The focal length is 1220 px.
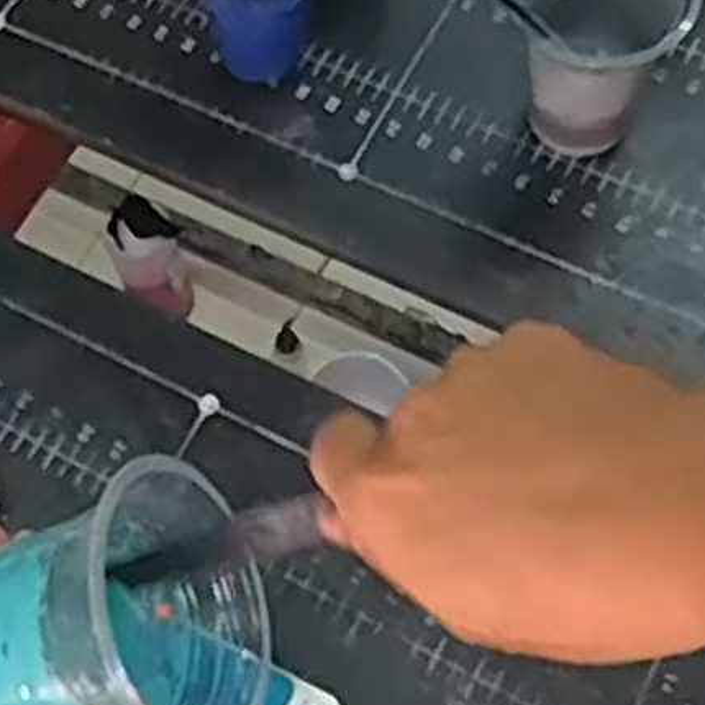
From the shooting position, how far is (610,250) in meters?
0.660

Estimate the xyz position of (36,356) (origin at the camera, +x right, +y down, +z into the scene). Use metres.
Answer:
(-0.170, 0.002, 0.645)

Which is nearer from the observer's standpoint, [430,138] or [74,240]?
[430,138]

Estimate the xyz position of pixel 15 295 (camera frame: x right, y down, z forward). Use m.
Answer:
(-0.185, -0.031, 0.658)

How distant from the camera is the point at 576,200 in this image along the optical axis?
26.42 inches

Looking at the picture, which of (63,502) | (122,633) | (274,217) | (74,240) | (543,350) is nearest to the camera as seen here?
(543,350)

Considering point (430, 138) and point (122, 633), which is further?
point (430, 138)

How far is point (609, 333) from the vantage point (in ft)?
2.153

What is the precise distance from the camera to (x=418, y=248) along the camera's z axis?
675mm

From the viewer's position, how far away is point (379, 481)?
0.324 m

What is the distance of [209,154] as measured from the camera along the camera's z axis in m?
0.692

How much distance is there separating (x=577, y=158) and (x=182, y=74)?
0.236m

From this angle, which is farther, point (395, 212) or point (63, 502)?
point (395, 212)

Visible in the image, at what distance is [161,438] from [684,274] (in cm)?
28.7

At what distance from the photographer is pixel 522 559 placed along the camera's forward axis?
30.2 cm

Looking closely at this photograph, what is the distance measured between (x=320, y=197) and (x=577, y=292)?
0.151 m

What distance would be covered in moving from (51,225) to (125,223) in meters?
0.330

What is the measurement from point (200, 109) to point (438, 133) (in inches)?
5.50

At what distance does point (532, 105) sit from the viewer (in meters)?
0.666

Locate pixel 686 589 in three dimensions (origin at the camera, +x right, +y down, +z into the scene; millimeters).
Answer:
(77, 55, 290)

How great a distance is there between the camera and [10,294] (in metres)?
0.658

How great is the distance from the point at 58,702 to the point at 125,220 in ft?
3.401

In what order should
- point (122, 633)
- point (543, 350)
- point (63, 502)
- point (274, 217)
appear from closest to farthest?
1. point (543, 350)
2. point (122, 633)
3. point (63, 502)
4. point (274, 217)
